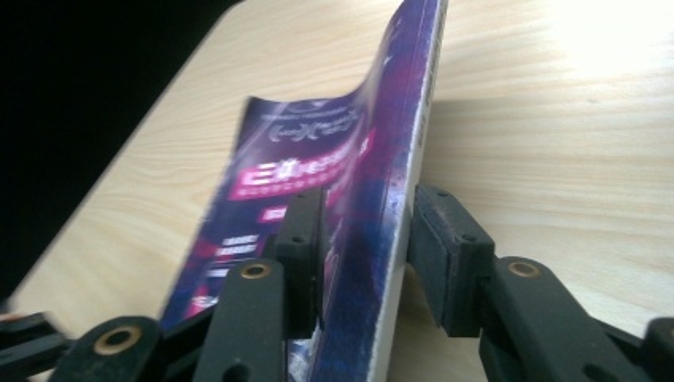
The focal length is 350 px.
The picture puts the spot at pixel (382, 229) at a depth of 91 mm.
Along the camera's viewing axis, the magazine at (374, 198) is 98 mm out.
The spot at pixel (657, 293) is at a depth of 99 mm.
